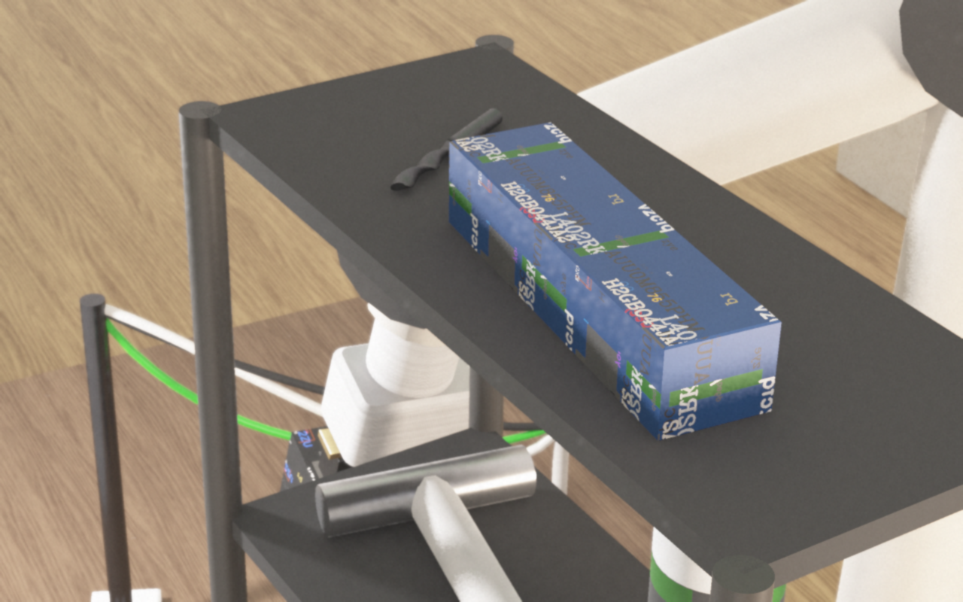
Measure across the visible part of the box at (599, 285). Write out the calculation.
True size ≈ 5.8 cm
Edges: (552, 331), (666, 223)
Size in the image = √((666 - 552)² + (331 - 223)²) = 157 px
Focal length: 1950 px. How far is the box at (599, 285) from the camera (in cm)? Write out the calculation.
Depth = focal length × true size / size in the image = 1950 × 5.8 / 157 = 72.0 cm
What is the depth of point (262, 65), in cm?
463.3
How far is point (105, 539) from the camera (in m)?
1.559
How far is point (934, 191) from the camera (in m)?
0.965
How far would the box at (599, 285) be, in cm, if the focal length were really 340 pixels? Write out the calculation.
Depth = focal length × true size / size in the image = 340 × 5.8 / 157 = 12.6 cm
